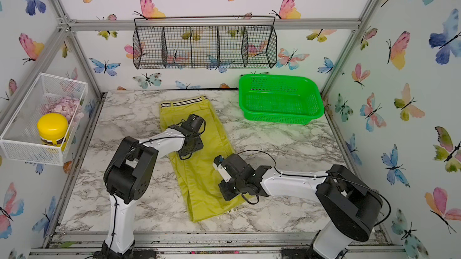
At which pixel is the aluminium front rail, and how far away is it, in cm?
(63, 255), 78.1 cm
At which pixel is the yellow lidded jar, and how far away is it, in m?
(52, 127), 0.644 m
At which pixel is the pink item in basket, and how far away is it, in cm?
(71, 108), 70.0 cm
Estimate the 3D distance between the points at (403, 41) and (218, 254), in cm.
92.6
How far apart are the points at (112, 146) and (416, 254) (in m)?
1.137
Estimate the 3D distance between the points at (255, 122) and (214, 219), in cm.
48.7
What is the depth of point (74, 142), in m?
1.068
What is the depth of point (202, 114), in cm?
114.7
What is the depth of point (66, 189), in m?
0.965
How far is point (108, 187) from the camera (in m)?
0.558
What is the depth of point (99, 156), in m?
1.010
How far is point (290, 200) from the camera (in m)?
0.887
